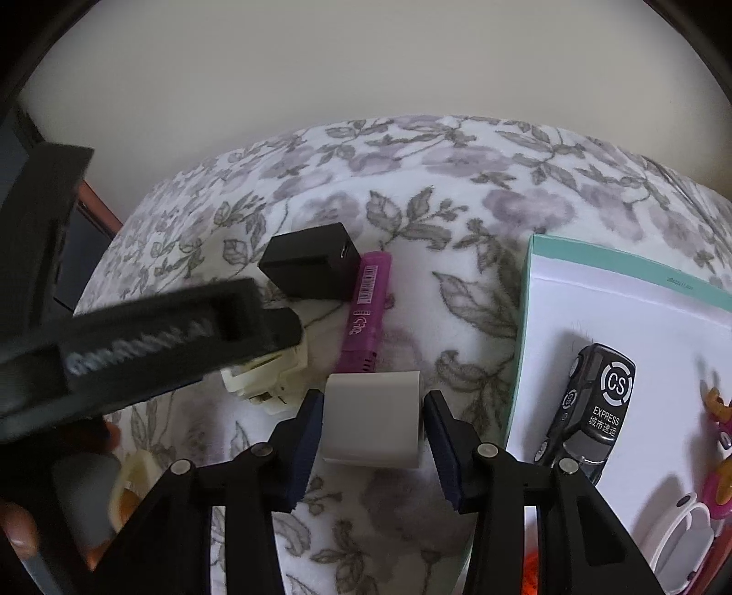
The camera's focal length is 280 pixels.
In the actual world, the spot at pixel (278, 527) is how far from the spot at pixel (391, 293)? Report lengths in inches.

about 6.0 inches

how far away is the spot at pixel (373, 457) from the spot at pixel (465, 152)
Report lengths in inches.

about 9.8 inches

How far into the scene is the spot at pixel (556, 287), counting from the camera? Report lengths in inches.

about 5.3 inches

How far is the spot at pixel (278, 527) from where the picture was taken? Report lengths in inches.

about 4.7 inches

